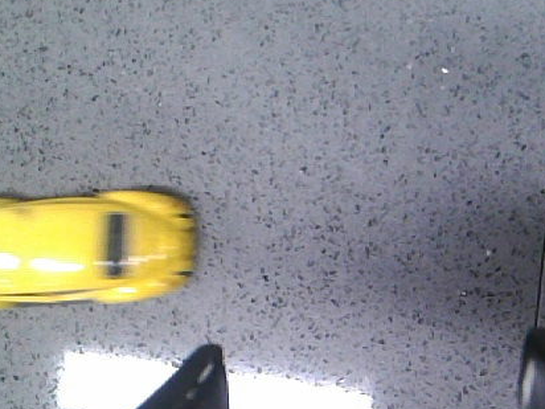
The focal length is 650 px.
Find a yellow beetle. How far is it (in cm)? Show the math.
Pixel: (115, 246)
Edges: (68, 197), (73, 300)
Size in the image = sqrt((73 - 68)**2 + (300 - 197)**2) = 103 px
Physical size ~ 4.4 cm
Depth = focal length * physical size / size in the image = 650 * 4.4 / 103 = 27.8 cm
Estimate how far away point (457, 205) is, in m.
0.29
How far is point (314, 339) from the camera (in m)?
0.28
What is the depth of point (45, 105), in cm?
29.5
